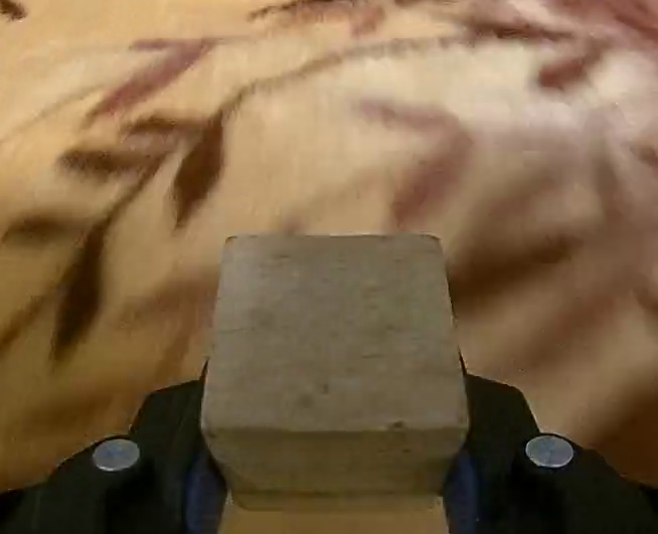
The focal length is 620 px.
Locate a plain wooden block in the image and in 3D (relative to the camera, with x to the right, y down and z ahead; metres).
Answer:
[335,355], at (0.001, 0.013, 0.093)

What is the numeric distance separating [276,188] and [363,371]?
13.0cm

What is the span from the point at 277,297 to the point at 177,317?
3.74 inches

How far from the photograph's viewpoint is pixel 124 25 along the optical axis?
29.8 centimetres

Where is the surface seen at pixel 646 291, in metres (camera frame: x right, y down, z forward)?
(0.096, 0.010, 0.172)

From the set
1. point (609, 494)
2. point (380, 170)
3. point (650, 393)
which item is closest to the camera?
point (609, 494)

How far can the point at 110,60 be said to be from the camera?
0.275 metres

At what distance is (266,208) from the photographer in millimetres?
206

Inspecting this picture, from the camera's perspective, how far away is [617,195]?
19.2 cm

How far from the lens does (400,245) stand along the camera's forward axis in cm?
10.5

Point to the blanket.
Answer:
[330, 53]

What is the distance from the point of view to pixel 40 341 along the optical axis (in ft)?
0.599

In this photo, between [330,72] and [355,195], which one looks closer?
[355,195]

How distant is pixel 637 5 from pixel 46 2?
342 millimetres

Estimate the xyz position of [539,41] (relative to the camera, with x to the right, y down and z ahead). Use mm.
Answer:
(95, -99, 251)

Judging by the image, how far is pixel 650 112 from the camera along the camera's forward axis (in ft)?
0.713

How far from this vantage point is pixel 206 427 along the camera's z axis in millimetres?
86

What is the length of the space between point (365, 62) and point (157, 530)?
21.8 cm

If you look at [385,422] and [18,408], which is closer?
[385,422]
